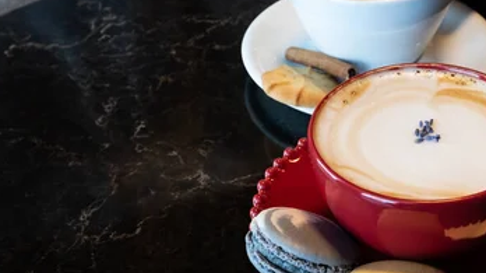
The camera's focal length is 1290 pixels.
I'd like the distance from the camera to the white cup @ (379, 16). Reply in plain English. 71.2 cm.
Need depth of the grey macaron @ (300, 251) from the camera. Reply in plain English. It's about 57.7 cm away.
